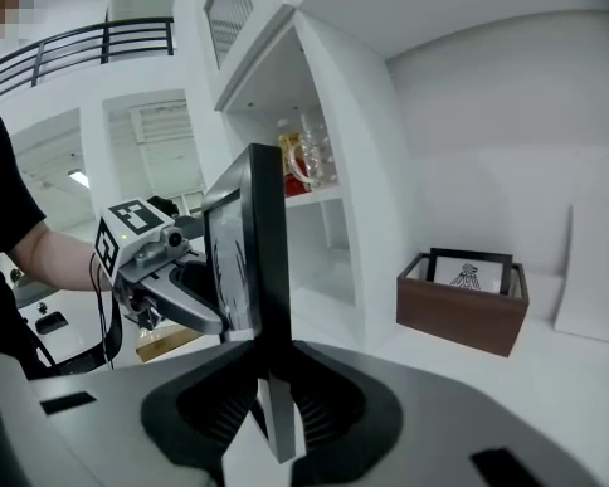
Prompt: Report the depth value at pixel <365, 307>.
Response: 25.8 centimeters.

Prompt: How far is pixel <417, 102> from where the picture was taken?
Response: 30.4 centimeters.

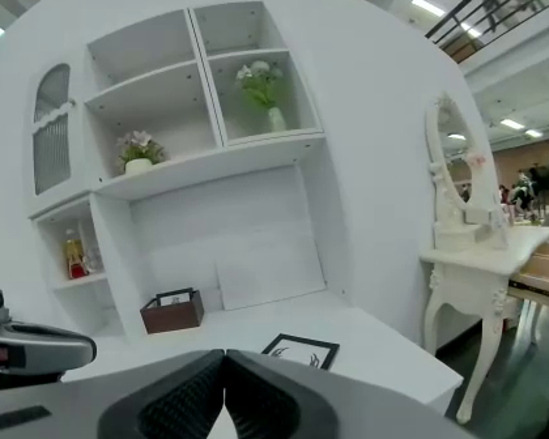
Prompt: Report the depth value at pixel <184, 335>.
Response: 50.6 centimeters.

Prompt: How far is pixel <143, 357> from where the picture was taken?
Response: 38.0 centimeters.

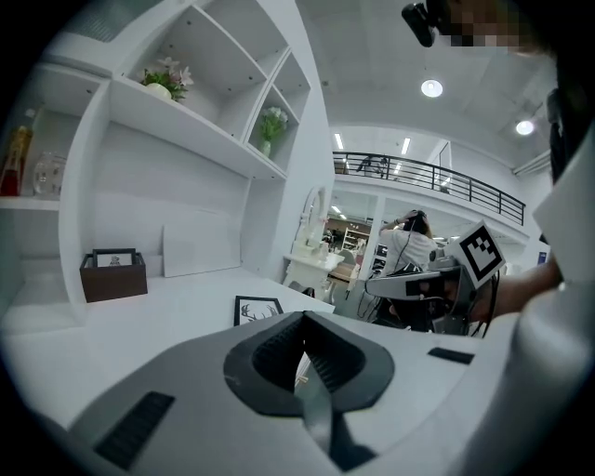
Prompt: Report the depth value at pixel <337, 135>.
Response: 400.9 centimeters.

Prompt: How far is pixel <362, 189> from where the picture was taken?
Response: 354.3 centimeters.

